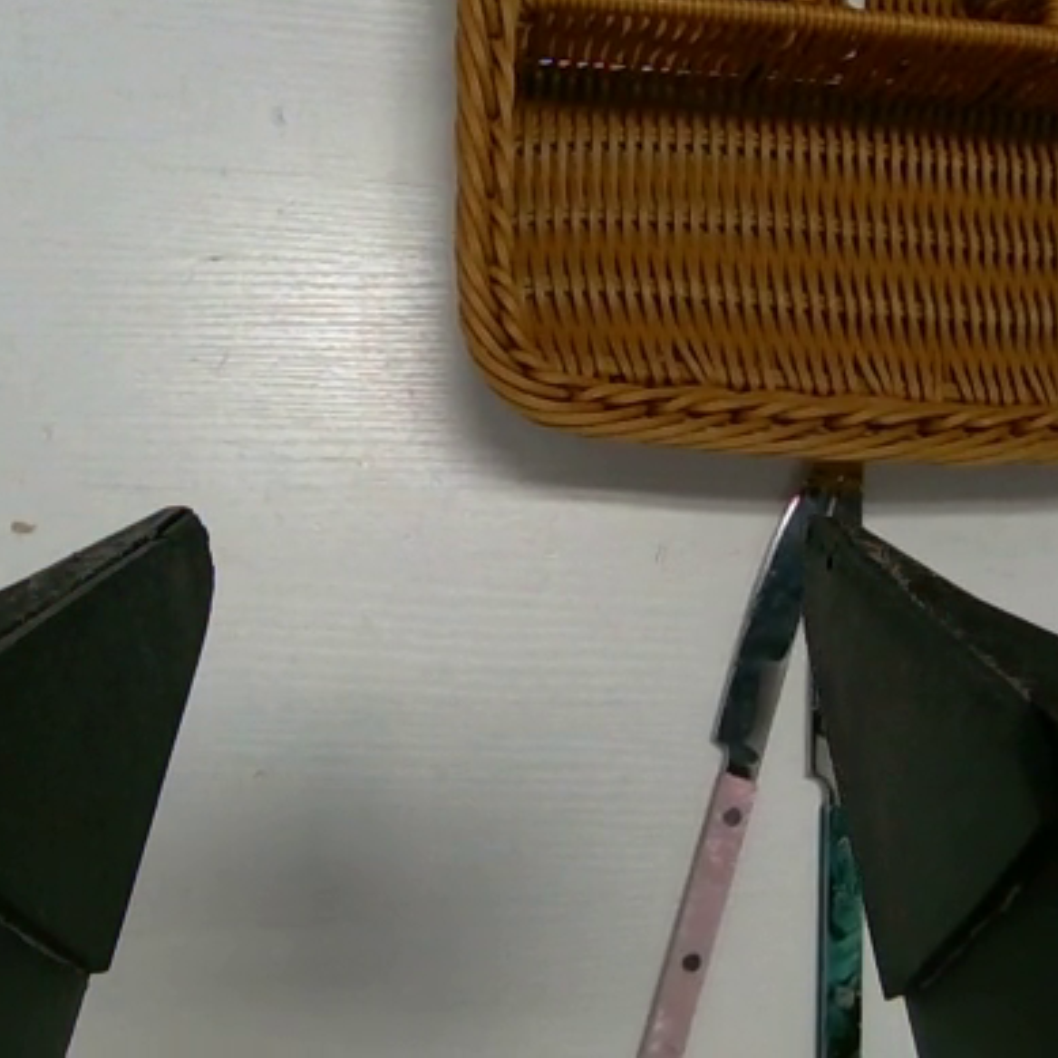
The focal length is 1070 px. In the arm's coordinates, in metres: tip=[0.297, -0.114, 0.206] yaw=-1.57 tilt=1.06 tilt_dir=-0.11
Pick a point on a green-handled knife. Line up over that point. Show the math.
Green-handled knife: at (839, 961)
Going straight down, the gripper lands at: (412, 565)
Error right in the image ≈ 0.138 m
Error up in the image ≈ -0.125 m
Image right, in the arm's axes = (cos(yaw), sin(yaw)) = (cos(-1.57), sin(-1.57)) = (0.001, -1.000)
Image up, in the arm's axes = (-sin(yaw), cos(yaw)) = (1.000, 0.001)
Move = error right * image right + error up * image up = 0.138 * (0.001, -1.000) + (-0.125) * (1.000, 0.001) = (-0.125, -0.138) m
New position = tip + move = (0.297, -0.114) + (-0.125, -0.138) = (0.172, -0.252) m
Distance to move = sqrt((-0.125)^2 + (-0.138)^2) = 0.186 m
Lined up before moving (within 0.02 m)? 0.186 >= 0.02, so no
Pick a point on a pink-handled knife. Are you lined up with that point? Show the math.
Pink-handled knife: at (741, 771)
Going straight down, the gripper lands at: (412, 565)
Error right in the image ≈ 0.106 m
Error up in the image ≈ -0.065 m
Image right, in the arm's axes = (cos(yaw), sin(yaw)) = (cos(-1.57), sin(-1.57)) = (0.001, -1.000)
Image up, in the arm's axes = (-sin(yaw), cos(yaw)) = (1.000, 0.001)
Move = error right * image right + error up * image up = 0.106 * (0.001, -1.000) + (-0.065) * (1.000, 0.001) = (-0.065, -0.106) m
New position = tip + move = (0.297, -0.114) + (-0.065, -0.106) = (0.232, -0.220) m
Distance to move = sqrt((-0.065)^2 + (-0.106)^2) = 0.124 m
Lined up (within 0.02 m)? 0.124 >= 0.02, so no
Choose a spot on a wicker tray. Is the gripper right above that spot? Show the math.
Wicker tray: at (888, 270)
Going straight down, the gripper lands at: (412, 565)
Error right in the image ≈ 0.159 m
Error up in the image ≈ 0.101 m
Image right, in the arm's axes = (cos(yaw), sin(yaw)) = (cos(-1.57), sin(-1.57)) = (0.001, -1.000)
Image up, in the arm's axes = (-sin(yaw), cos(yaw)) = (1.000, 0.001)
Move = error right * image right + error up * image up = 0.159 * (0.001, -1.000) + 0.101 * (1.000, 0.001) = (0.101, -0.159) m
New position = tip + move = (0.297, -0.114) + (0.101, -0.159) = (0.398, -0.273) m
Distance to move = sqrt(0.101^2 + (-0.159)^2) = 0.188 m
Lined up (within 0.02 m)? 0.188 >= 0.02, so no
